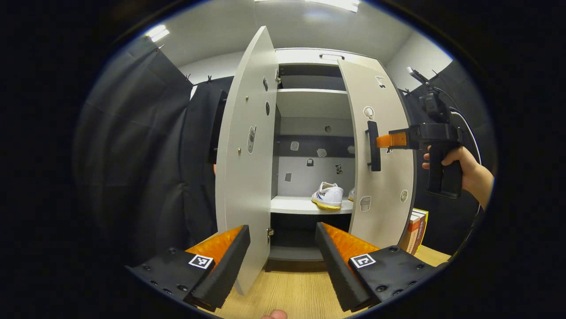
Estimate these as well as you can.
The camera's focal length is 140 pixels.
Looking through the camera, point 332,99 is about 0.52 meters away.
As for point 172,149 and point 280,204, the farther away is point 172,149.
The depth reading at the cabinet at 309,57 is 0.45 meters.
